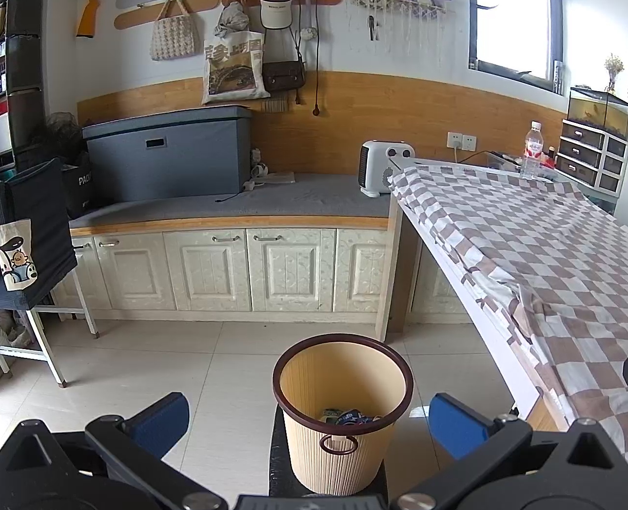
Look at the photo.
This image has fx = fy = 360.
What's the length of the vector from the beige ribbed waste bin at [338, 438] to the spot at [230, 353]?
Looks like 0.97 m.
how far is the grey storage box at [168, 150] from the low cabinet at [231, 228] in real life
Roughly 0.47 m in a straight line.
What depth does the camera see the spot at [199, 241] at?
1.41 m.
